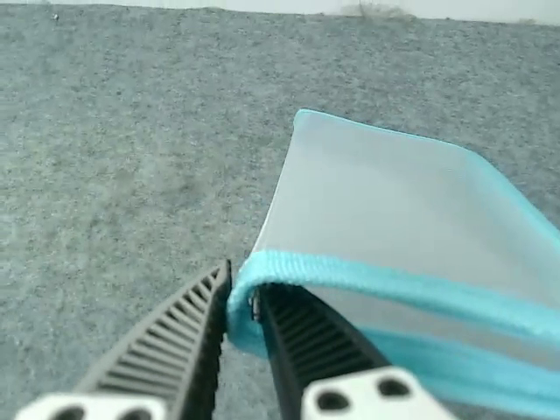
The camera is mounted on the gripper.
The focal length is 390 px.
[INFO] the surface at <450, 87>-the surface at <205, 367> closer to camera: The surface at <205, 367>
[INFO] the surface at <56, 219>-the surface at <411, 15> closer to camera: The surface at <56, 219>
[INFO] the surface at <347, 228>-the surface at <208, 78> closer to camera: The surface at <347, 228>
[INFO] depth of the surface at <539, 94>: 0.30 m
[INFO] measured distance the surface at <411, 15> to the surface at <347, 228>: 0.23 m
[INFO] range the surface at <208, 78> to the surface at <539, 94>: 0.25 m
